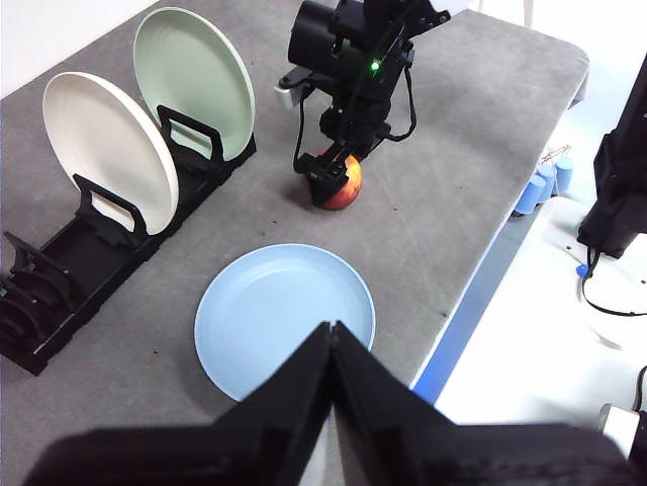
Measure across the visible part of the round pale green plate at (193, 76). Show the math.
Real size ≈ 18.9 cm
Edge pixels: (133, 44), (255, 111)
Apparent size = √((255 − 133)² + (111 − 44)²) = 139 px
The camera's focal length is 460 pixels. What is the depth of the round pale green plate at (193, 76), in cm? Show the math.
Distance = focal length × real size / apparent size = 460 × 18.9 / 139 = 62.5 cm
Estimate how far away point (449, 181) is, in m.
0.654
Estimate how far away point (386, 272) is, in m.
0.573
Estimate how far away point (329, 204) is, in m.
0.614
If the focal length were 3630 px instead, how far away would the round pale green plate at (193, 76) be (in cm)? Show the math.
Distance = focal length × real size / apparent size = 3630 × 18.9 / 139 = 493.6 cm
